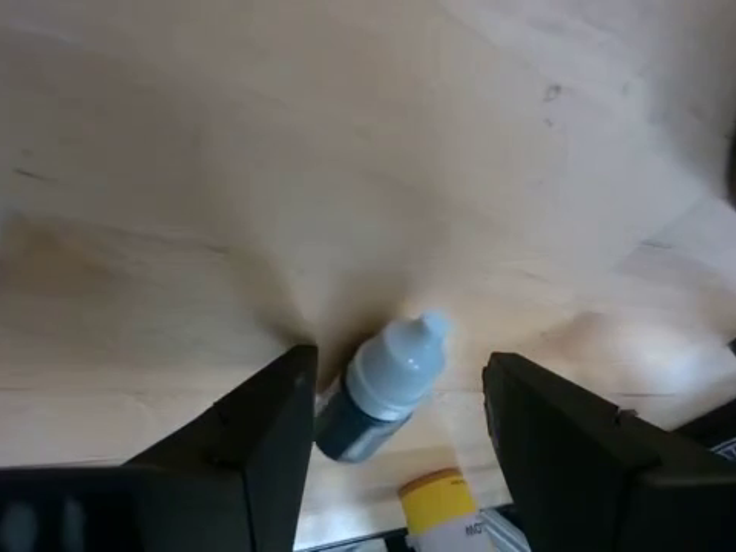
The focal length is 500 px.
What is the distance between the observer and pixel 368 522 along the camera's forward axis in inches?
10.76

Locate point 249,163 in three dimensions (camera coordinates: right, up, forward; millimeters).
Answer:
(-15, 14, 63)

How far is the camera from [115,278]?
72mm

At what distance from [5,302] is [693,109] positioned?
11.1 cm

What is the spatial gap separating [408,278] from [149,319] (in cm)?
4.7

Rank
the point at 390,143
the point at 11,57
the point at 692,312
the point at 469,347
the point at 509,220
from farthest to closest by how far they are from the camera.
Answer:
1. the point at 692,312
2. the point at 469,347
3. the point at 509,220
4. the point at 390,143
5. the point at 11,57

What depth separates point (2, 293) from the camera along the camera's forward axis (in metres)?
0.067

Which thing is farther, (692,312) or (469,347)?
(692,312)

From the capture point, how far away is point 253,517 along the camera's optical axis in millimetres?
61

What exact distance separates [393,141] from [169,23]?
0.101 ft

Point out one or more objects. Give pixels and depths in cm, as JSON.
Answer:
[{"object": "little dark vial", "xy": [384, 390], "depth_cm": 10.2}]

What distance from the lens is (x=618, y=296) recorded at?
135 millimetres

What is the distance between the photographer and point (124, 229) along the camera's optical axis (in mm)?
65

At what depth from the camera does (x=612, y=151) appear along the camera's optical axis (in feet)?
0.276

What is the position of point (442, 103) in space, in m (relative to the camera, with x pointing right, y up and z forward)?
(0.010, 0.022, 0.065)

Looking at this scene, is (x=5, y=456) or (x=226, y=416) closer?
(x=226, y=416)

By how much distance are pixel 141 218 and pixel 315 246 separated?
26 mm

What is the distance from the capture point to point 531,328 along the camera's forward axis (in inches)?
5.27
